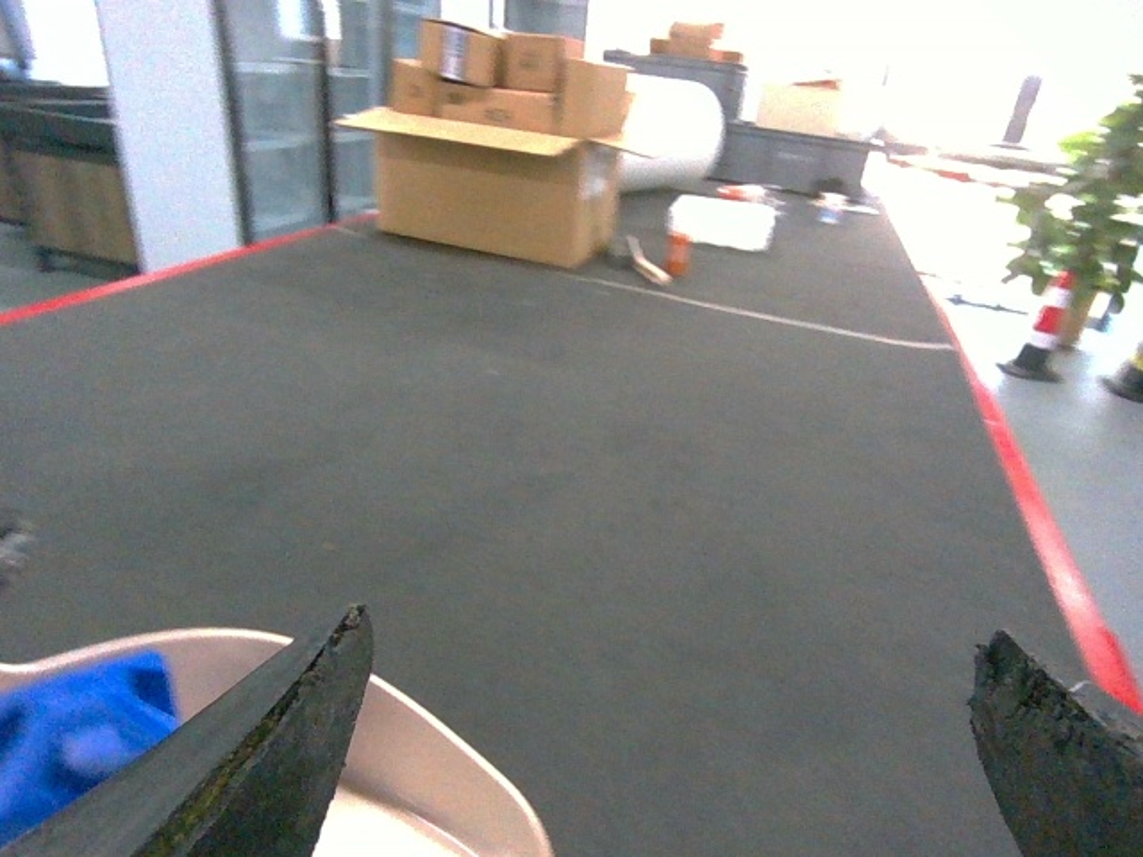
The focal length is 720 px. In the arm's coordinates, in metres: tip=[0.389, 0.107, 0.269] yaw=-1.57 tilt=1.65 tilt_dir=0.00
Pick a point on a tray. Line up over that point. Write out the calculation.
Tray: at (431, 786)
Where the gripper would land: below the image
Error right in the image: about -0.050 m
Error up in the image: about 0.093 m
Image right, in the arm's axes = (cos(yaw), sin(yaw)) = (cos(-1.57), sin(-1.57)) = (0.001, -1.000)
Image up, in the arm's axes = (-sin(yaw), cos(yaw)) = (1.000, 0.001)
Move = error right * image right + error up * image up = -0.050 * (0.001, -1.000) + 0.093 * (1.000, 0.001) = (0.093, 0.050) m
Goal = tip + move = (0.389, 0.107) + (0.093, 0.050) = (0.482, 0.157) m
Length of the move = sqrt(0.093^2 + 0.050^2) = 0.106 m
Lined up to begin with (within 0.02 m)? 0.106 >= 0.02, so no
